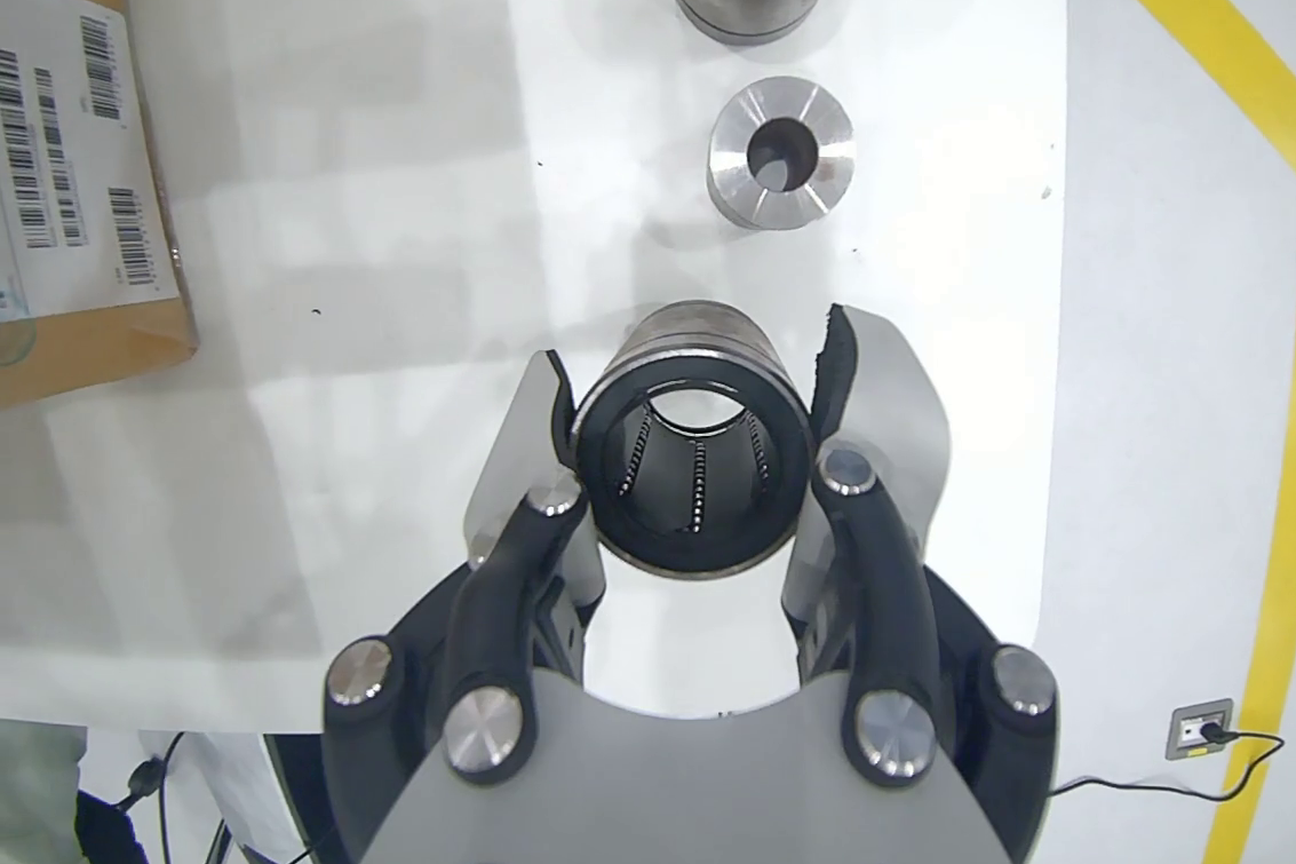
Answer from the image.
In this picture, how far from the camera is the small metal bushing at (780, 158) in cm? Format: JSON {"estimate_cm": 14.3}
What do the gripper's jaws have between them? A hollow metal cylinder with a black rim
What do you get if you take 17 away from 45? 28
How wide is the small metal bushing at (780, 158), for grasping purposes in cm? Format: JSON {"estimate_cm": 3.7}
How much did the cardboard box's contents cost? Can't tell from the photo
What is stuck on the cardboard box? A white label with barcodes is on the cardboard box.
